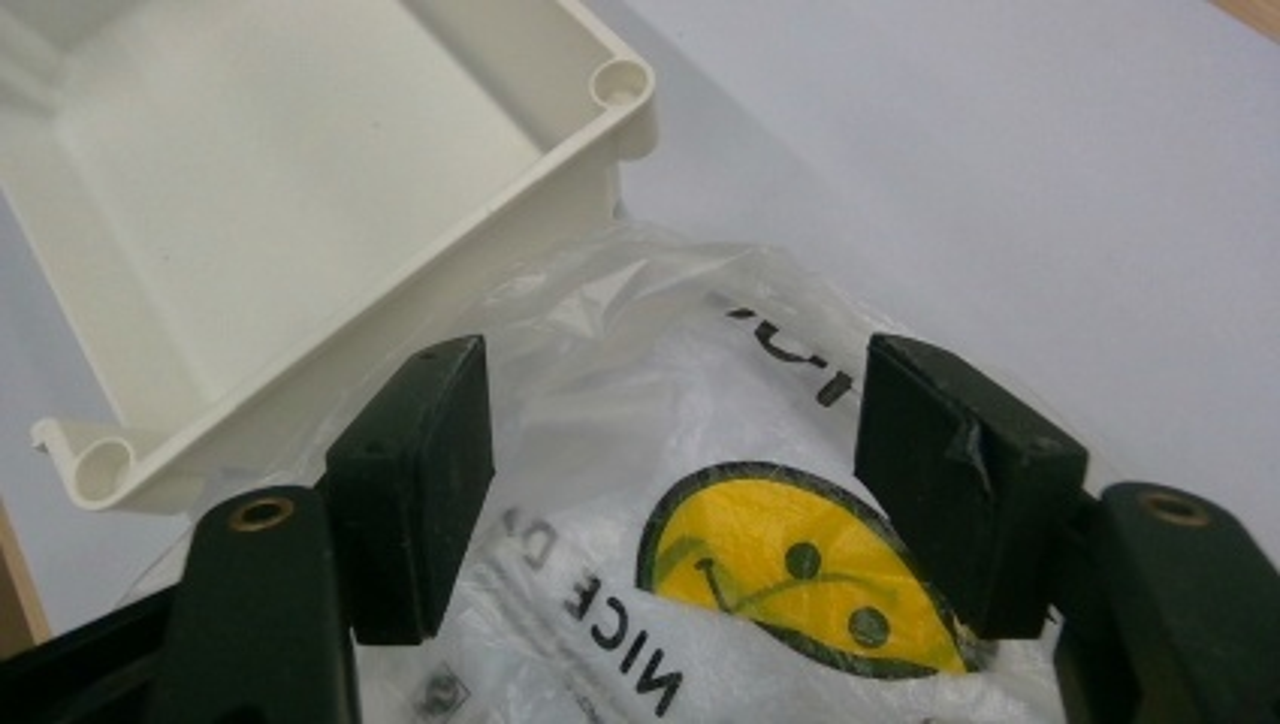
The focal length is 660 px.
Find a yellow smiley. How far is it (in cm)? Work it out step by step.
Pixel: (765, 550)
Edges: (662, 504), (955, 627)
Size in the image = sqrt((955 - 662)^2 + (627 - 504)^2) = 318 px
True size ≈ 9.8 cm
Distance from the camera = focal length * true size / size in the image = 660 * 9.8 / 318 = 20.3 cm
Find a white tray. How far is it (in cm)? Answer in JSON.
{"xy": [285, 161], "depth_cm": 29.2}
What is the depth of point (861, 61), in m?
0.27
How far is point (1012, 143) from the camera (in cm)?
25.1
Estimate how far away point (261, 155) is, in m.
0.29
